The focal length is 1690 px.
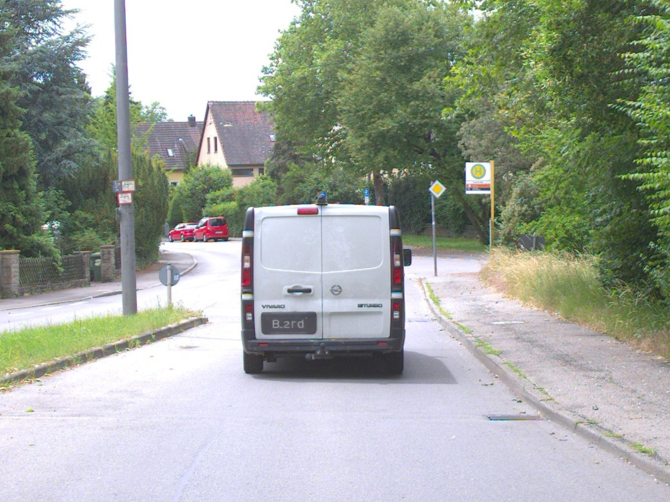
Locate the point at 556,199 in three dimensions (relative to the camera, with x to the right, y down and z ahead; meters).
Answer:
(6.46, -1.50, 49.29)

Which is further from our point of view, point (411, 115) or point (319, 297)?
point (411, 115)

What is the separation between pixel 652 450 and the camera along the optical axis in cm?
1183

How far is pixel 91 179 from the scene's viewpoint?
68986 millimetres

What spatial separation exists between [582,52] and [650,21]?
3.30 feet

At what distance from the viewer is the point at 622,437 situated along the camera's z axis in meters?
12.7

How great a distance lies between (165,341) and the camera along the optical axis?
26004 mm

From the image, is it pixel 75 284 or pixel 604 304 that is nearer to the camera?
pixel 604 304

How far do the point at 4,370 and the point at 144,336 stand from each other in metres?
7.64

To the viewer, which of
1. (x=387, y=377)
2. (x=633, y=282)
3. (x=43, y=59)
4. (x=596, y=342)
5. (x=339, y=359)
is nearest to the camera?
(x=339, y=359)

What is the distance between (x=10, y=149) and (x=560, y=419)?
40.5 m

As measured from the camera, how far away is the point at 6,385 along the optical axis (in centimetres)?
1683

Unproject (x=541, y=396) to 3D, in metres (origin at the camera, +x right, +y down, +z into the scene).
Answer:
(1.98, 1.39, 16.21)

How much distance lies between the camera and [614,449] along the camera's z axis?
12.3m

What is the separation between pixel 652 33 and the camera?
1812 centimetres

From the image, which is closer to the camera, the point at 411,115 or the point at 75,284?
the point at 75,284

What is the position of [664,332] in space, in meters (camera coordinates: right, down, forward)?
(4.18, 1.03, 21.44)

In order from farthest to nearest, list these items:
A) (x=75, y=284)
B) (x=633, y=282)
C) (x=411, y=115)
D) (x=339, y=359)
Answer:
(x=411, y=115) > (x=75, y=284) > (x=633, y=282) > (x=339, y=359)

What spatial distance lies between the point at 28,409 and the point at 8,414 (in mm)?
429

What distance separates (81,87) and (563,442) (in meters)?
57.7

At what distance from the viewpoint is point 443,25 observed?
76.9 metres

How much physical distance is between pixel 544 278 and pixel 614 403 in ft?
63.5

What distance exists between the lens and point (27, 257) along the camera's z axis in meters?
50.0
